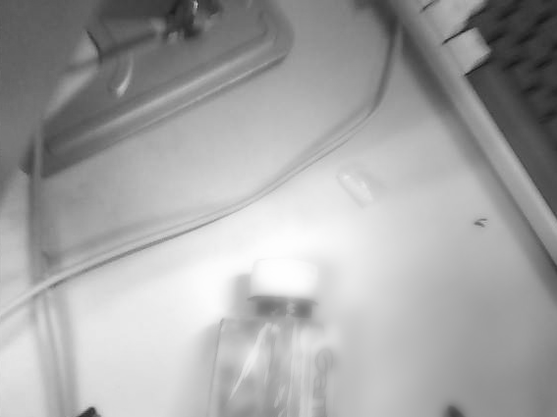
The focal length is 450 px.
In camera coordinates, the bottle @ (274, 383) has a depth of 177mm.
